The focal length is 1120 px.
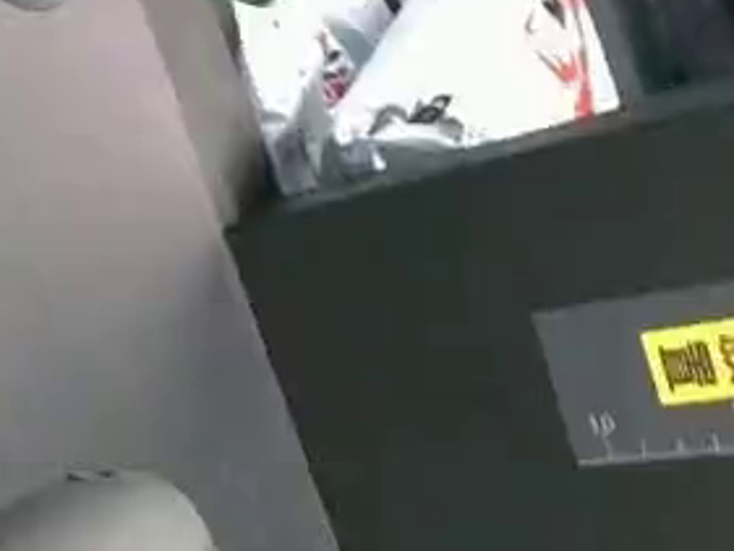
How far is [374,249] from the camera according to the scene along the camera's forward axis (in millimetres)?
345

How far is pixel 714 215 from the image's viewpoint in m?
0.30

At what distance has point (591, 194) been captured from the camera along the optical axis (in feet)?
1.03

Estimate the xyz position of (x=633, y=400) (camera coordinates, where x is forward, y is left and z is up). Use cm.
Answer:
(32.7, -7.3, -3.4)

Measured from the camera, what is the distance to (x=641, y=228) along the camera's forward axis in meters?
0.31

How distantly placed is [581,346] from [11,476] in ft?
0.53

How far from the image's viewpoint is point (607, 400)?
330 millimetres

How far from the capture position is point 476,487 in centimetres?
35.6

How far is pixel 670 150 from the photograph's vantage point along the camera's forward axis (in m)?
0.30

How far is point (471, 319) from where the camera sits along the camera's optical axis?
1.113ft

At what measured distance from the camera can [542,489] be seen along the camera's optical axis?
0.35 m

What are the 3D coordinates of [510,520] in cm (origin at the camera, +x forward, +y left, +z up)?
(35.5, -4.2, -7.5)

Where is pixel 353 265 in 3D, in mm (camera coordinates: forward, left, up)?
(351, 5, 3)
